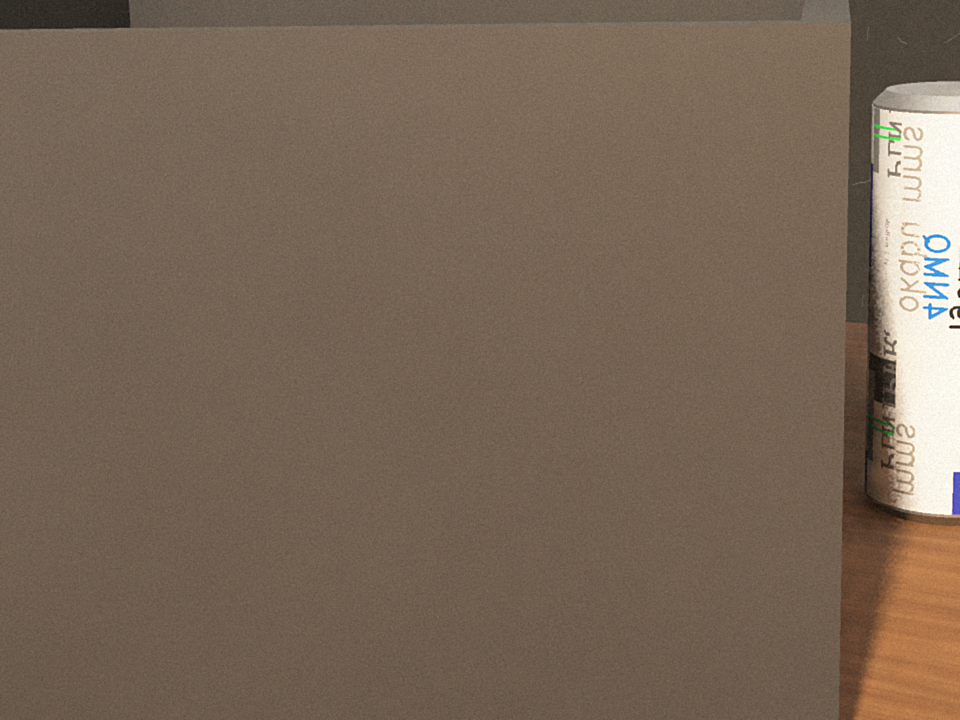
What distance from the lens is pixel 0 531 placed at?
19.10 inches

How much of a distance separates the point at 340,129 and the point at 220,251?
0.039 m

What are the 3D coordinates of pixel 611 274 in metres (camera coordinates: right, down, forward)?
(0.028, -0.019, 0.447)

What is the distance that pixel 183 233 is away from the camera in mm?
461

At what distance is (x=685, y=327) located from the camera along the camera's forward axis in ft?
1.467

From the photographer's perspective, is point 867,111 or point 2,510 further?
point 867,111

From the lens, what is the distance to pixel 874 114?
63.7 centimetres

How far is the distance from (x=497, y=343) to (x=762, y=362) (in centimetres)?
5.8

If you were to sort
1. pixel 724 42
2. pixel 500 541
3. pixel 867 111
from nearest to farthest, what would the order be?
pixel 724 42 → pixel 500 541 → pixel 867 111

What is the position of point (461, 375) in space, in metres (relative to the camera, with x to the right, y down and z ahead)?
(-0.004, 0.003, 0.458)

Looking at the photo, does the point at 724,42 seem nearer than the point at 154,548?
Yes

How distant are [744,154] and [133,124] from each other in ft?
0.441

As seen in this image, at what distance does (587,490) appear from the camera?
45.9cm

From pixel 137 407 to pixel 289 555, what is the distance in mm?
49

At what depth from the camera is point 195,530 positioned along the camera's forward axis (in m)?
0.477

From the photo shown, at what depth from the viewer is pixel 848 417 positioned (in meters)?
0.776

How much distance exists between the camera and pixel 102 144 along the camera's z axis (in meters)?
0.459

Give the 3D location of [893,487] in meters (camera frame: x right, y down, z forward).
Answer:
(0.130, 0.040, 0.649)

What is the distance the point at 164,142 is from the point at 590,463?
11.8 cm

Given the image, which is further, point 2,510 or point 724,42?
point 2,510

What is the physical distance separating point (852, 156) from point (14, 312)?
864mm

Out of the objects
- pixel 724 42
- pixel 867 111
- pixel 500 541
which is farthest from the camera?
pixel 867 111

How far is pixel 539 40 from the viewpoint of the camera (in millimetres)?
438
